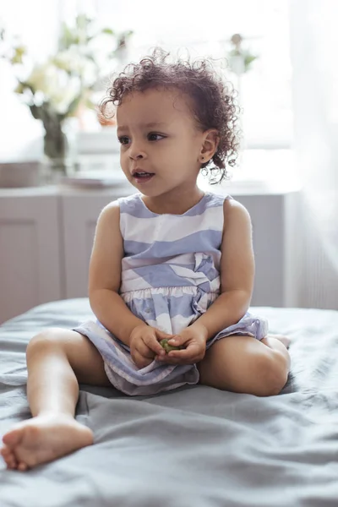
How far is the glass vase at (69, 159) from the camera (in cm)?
240.4
